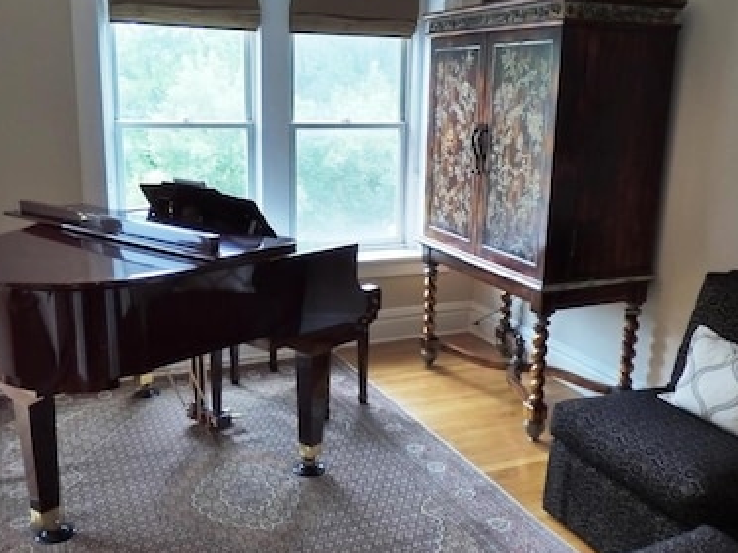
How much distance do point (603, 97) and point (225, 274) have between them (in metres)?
1.76

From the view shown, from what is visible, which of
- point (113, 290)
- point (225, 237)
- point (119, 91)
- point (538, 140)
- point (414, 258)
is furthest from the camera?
point (414, 258)

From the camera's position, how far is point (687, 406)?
2.68 meters

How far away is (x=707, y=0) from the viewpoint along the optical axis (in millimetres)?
3179

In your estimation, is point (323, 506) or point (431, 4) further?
point (431, 4)

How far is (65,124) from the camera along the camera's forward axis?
3.72 metres

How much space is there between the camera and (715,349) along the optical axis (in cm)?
270

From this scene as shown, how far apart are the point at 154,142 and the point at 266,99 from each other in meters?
0.64

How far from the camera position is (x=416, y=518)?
2785 millimetres

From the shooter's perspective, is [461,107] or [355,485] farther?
[461,107]

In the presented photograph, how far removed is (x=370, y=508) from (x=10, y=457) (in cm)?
152

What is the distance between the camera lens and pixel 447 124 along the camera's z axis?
3934mm

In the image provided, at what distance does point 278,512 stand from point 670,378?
1.68 m

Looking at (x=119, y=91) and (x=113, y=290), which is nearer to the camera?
(x=113, y=290)

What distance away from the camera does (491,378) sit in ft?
13.8

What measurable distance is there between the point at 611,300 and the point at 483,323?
1469mm

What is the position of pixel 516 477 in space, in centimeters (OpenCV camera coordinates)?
(60, 82, 313)

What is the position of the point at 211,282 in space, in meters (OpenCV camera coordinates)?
(-0.49, 0.02, 2.41)

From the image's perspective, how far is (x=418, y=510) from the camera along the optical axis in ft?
9.31

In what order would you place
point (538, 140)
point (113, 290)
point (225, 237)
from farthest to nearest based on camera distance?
point (538, 140)
point (225, 237)
point (113, 290)

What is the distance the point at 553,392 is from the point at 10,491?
2.59 metres

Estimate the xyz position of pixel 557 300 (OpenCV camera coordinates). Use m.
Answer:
(0.80, 0.10, 3.28)

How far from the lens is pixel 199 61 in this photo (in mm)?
4055
